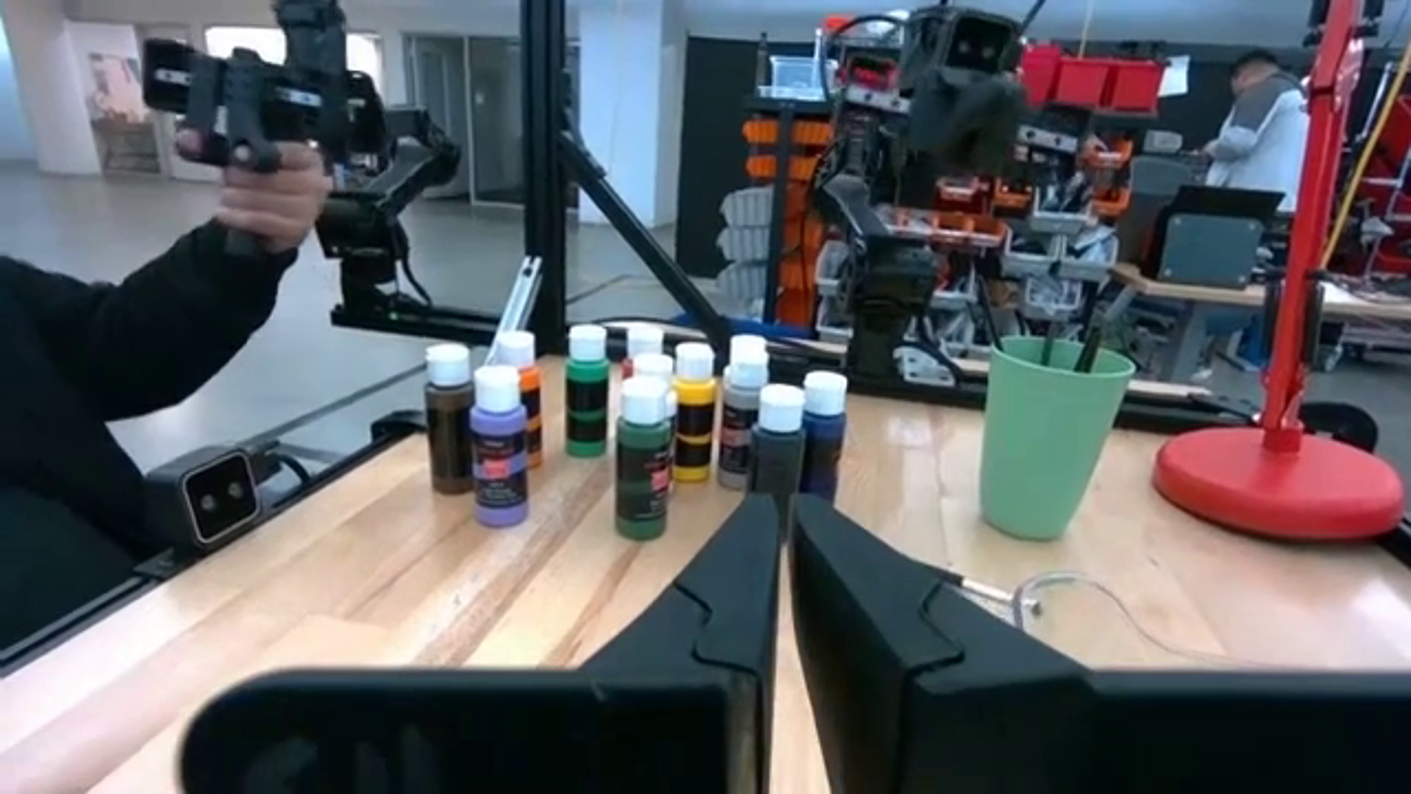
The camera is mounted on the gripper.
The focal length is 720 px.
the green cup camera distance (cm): 44
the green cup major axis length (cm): 14
